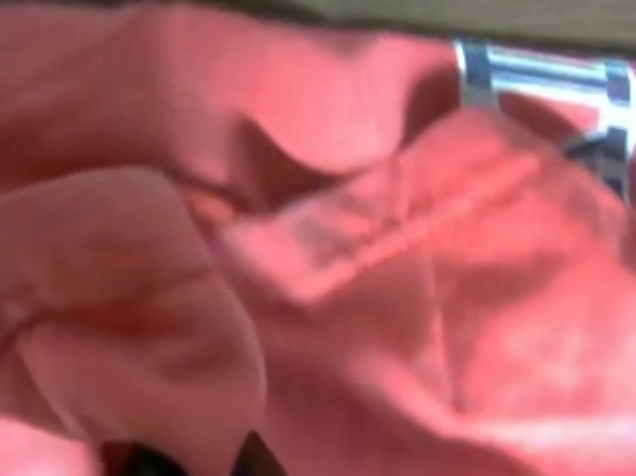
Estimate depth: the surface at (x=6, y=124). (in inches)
5.0 in from the camera.
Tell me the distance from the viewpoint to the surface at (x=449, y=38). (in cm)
It's about 15.9 cm away.
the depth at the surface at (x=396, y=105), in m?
Roughly 0.157 m from the viewpoint.
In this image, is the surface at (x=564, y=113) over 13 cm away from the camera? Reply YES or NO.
YES
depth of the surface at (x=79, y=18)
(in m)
About 0.127 m.
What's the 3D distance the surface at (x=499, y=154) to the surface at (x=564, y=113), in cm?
Around 2.0 cm, point to point.
